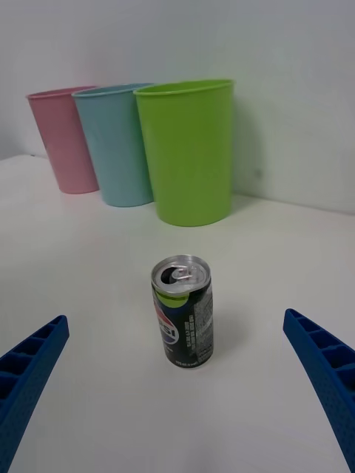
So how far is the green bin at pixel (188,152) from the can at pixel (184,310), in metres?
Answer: 0.288 meters
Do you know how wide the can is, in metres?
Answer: 0.051 meters
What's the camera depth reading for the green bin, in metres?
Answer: 0.454 meters
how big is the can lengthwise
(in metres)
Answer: 0.113 meters
